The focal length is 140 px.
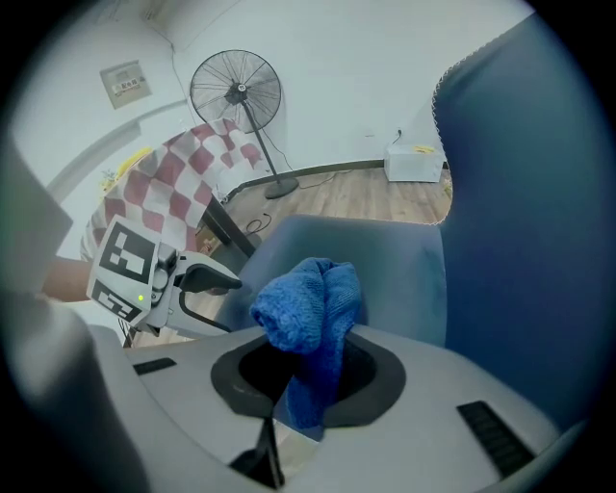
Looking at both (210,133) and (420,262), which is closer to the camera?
(420,262)

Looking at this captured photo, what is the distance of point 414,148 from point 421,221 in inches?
27.63

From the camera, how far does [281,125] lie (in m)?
1.285

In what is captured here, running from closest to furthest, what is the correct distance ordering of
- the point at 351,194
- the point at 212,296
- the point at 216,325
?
the point at 216,325
the point at 212,296
the point at 351,194

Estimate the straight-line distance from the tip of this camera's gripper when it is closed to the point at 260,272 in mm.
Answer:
204

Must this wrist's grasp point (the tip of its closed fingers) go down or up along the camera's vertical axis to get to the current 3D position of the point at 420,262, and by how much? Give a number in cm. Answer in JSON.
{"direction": "up", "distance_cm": 2.4}

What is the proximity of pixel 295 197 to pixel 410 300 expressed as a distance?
1.338 meters

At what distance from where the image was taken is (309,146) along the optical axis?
56.10 inches

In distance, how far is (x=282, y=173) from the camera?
5.717 feet

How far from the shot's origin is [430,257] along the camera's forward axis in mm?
203

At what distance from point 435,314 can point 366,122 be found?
5.252ft

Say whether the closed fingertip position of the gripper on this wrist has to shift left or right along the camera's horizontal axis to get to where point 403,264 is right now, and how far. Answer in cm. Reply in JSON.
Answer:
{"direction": "right", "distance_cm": 16.0}

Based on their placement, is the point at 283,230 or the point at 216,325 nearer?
the point at 216,325

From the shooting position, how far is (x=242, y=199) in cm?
176.1

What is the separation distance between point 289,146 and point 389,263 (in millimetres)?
1740

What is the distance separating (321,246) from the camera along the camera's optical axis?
29.3 centimetres

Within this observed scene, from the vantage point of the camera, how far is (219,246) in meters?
1.181

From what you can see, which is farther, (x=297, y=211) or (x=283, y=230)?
(x=297, y=211)

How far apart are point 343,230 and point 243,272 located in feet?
0.771

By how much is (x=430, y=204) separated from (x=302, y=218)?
3.399 ft

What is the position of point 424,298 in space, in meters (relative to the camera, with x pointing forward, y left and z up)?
(0.169, -0.163, -0.076)

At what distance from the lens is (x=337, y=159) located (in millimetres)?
1462

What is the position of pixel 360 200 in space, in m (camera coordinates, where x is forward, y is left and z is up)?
(1.077, -0.387, 0.346)

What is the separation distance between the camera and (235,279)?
22.8 centimetres

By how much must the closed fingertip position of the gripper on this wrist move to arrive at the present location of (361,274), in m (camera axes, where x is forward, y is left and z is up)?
(0.121, -0.089, 0.004)

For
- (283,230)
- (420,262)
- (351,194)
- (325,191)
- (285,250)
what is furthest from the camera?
(325,191)

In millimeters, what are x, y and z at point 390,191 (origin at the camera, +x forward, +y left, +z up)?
(1066, -651, 442)
